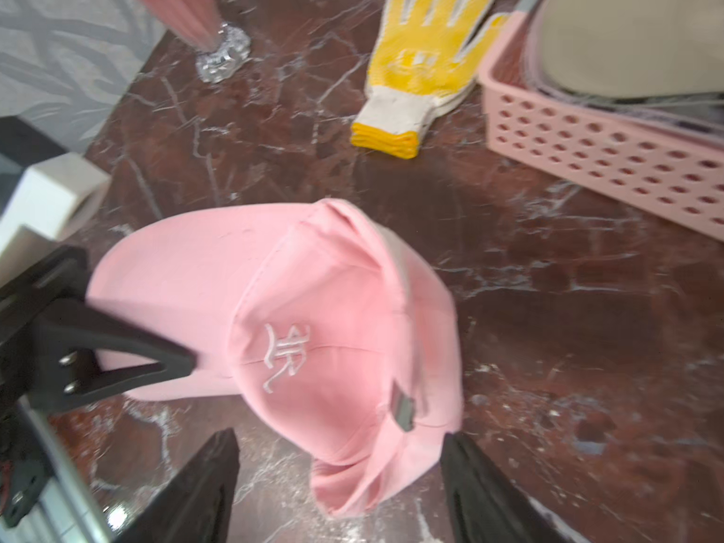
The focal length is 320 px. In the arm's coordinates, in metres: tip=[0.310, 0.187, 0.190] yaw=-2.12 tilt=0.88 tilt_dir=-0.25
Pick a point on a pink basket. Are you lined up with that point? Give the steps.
Pink basket: at (668, 158)
Where the gripper would land if lowered vertically: (415, 413)
Gap right in the image ≈ 0.170 m
Gap up in the image ≈ 0.140 m
Image right, in the arm's axes = (cos(yaw), sin(yaw)) = (cos(-2.12), sin(-2.12)) = (-0.522, -0.853)
Image up, in the arm's axes = (-sin(yaw), cos(yaw)) = (0.853, -0.522)
Move = gap right × image right + gap up × image up = 0.170 × (-0.522, -0.853) + 0.140 × (0.853, -0.522) = (0.031, -0.218) m
Goal = tip + move = (0.310, 0.187) + (0.031, -0.218) = (0.341, -0.031) m
Length of the move = √(0.031² + (-0.218)²) = 0.220 m
Lined up (within 0.02 m)? 0.220 ≥ 0.02, so no
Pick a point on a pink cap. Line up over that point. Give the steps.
Pink cap: at (308, 307)
Where the gripper would land if lowered vertically: (415, 413)
Gap right in the image ≈ -0.053 m
Gap up in the image ≈ 0.063 m
Image right, in the arm's axes = (cos(yaw), sin(yaw)) = (cos(-2.12), sin(-2.12)) = (-0.522, -0.853)
Image up, in the arm's axes = (-sin(yaw), cos(yaw)) = (0.853, -0.522)
Move = gap right × image right + gap up × image up = -0.053 × (-0.522, -0.853) + 0.063 × (0.853, -0.522) = (0.081, 0.012) m
Goal = tip + move = (0.310, 0.187) + (0.081, 0.012) = (0.391, 0.199) m
Length of the move = √(0.081² + 0.012²) = 0.082 m
Already lined up (within 0.02 m)? 0.082 ≥ 0.02, so no
